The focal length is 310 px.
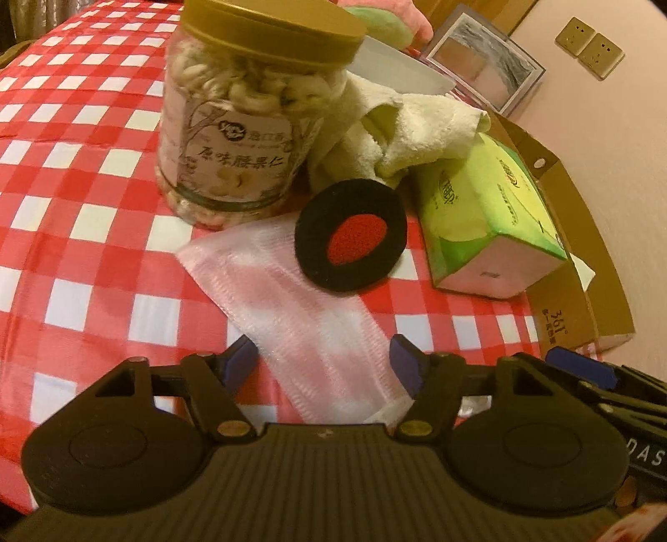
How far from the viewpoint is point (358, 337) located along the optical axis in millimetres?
186

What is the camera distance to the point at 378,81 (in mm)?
212

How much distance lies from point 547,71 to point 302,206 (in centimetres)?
63.5

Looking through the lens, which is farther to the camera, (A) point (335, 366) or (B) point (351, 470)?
(A) point (335, 366)

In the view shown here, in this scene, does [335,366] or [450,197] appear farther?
[450,197]

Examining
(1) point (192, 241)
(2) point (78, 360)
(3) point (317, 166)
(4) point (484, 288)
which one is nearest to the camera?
(2) point (78, 360)

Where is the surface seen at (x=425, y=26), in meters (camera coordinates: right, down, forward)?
(0.196, -0.465, 0.453)

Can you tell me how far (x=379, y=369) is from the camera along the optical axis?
0.177 metres

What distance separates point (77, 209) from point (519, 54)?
2.365 feet

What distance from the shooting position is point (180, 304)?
15.9cm

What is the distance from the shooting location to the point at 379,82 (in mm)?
213

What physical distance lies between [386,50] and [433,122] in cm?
6.8

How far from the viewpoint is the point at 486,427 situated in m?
0.055

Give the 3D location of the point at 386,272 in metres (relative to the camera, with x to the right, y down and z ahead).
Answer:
(0.041, 0.006, 0.206)

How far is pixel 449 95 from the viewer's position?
0.497 meters

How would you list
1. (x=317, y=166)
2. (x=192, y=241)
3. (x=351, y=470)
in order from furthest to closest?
(x=317, y=166) > (x=192, y=241) > (x=351, y=470)

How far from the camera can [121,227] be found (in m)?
0.163

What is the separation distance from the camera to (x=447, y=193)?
0.726ft

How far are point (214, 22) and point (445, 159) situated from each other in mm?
197

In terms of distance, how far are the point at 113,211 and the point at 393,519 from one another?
0.210 m

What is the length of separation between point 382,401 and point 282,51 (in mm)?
184

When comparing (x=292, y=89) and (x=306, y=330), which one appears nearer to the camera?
(x=292, y=89)

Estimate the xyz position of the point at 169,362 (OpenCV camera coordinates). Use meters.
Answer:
(-0.081, 0.051, 0.141)
